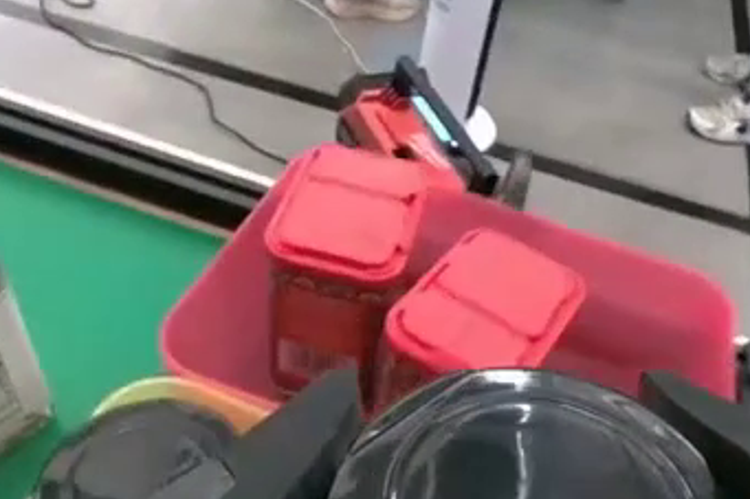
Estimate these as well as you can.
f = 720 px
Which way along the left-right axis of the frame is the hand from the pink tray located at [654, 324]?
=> Left.
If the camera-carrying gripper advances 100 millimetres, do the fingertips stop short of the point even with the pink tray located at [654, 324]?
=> Yes.
